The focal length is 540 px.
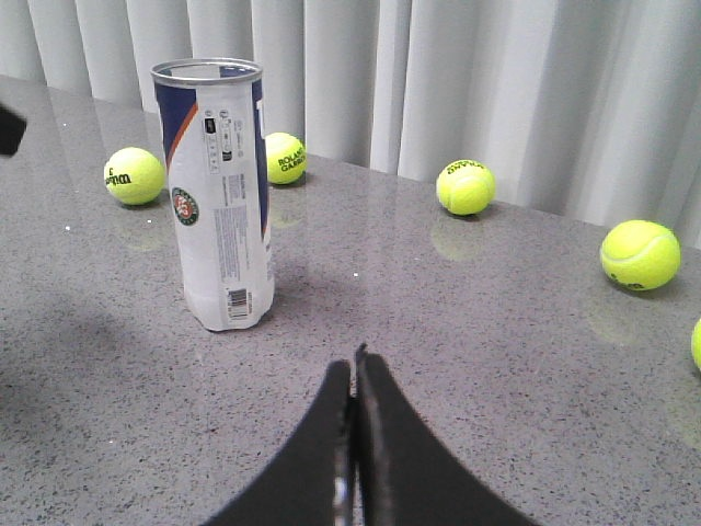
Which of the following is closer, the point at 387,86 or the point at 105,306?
the point at 105,306

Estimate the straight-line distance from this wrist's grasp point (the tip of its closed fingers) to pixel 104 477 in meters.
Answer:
0.28

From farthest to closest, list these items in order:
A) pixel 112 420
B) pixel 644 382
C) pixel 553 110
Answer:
pixel 553 110 → pixel 644 382 → pixel 112 420

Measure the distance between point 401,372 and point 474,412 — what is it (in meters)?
0.06

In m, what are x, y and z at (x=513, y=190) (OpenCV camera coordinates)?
(0.212, -0.077, 0.690)

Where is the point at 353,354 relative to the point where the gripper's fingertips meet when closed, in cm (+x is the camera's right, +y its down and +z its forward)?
(0.2, 5.2, 31.6)

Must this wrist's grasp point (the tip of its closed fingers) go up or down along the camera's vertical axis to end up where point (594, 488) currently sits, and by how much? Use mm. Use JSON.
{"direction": "down", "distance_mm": 114}

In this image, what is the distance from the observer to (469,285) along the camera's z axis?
0.53 meters

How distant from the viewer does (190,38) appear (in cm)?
89.4

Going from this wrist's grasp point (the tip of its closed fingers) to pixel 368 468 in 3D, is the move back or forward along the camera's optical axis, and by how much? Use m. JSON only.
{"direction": "back", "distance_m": 0.030}

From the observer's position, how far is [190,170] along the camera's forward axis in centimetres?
37.5

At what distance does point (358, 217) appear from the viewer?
0.65 meters

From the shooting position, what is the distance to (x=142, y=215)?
0.63 metres

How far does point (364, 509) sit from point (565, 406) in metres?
0.34

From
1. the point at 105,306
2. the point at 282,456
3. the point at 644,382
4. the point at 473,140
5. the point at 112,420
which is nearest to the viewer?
the point at 282,456

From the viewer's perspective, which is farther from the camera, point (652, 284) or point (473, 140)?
point (473, 140)

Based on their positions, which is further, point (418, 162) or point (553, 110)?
point (418, 162)

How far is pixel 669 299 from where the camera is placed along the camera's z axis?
518 mm

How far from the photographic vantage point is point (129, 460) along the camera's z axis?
34.1 centimetres

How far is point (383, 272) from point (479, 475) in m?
0.24

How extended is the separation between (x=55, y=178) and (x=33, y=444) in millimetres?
460

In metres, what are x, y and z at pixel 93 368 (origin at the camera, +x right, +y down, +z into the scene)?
(-0.191, 0.089, 0.411)

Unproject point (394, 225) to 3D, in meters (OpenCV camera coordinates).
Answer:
(0.056, -0.030, 0.635)

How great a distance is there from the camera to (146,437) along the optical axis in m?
0.36

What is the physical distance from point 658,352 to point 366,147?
0.49 metres

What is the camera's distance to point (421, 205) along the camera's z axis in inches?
26.92

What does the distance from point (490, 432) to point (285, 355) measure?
0.535ft
